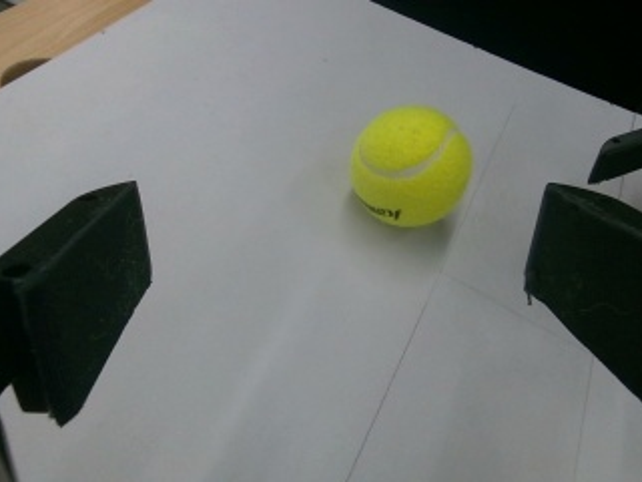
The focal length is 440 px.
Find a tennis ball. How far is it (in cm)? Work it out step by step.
Pixel: (412, 165)
Edges: (411, 105), (411, 225)
Size in pixels = 225 - 105 = 120 px
Real size ≈ 6.3 cm
Depth = focal length · real size / size in pixels = 440 · 6.3 / 120 = 23.1 cm
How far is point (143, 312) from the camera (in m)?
0.208
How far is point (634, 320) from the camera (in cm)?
7.0
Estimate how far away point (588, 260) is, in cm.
7.8
